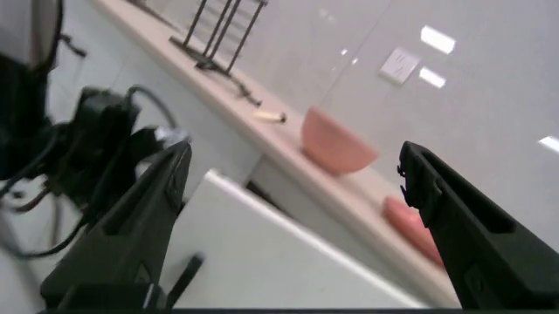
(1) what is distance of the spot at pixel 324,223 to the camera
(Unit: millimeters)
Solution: ~373 mm
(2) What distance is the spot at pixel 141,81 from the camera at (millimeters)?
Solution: ~565 mm
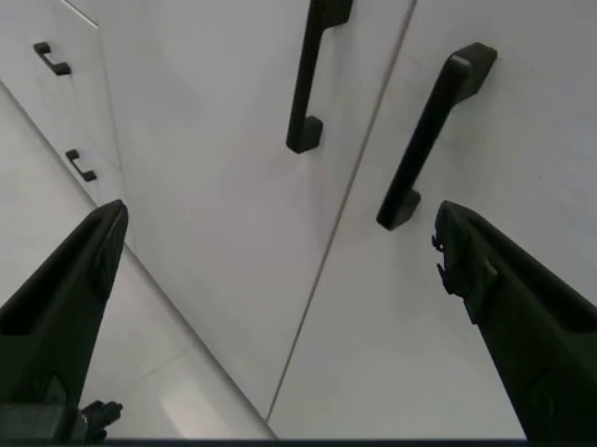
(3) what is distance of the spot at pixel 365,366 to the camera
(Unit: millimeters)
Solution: ~332 mm
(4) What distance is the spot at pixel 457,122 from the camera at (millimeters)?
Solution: ~194 mm
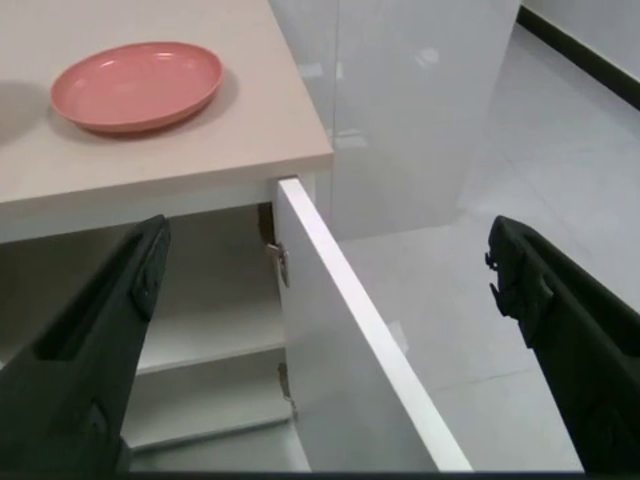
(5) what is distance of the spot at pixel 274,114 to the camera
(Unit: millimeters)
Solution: ~398 mm
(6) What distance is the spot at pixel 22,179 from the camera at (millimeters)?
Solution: ~339 mm
